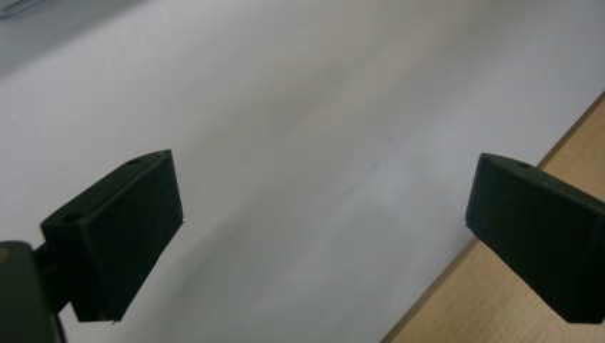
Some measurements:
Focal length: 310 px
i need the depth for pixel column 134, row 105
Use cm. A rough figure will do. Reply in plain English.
15 centimeters, roughly.
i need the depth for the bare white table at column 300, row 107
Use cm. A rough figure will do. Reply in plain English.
14 centimeters, roughly.
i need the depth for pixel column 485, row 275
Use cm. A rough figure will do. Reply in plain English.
12 centimeters, roughly.
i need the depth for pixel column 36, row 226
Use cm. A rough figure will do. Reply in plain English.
12 centimeters, roughly.
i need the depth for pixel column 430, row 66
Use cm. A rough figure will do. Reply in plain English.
15 centimeters, roughly.
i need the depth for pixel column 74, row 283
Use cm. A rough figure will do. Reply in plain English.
6 centimeters, roughly.
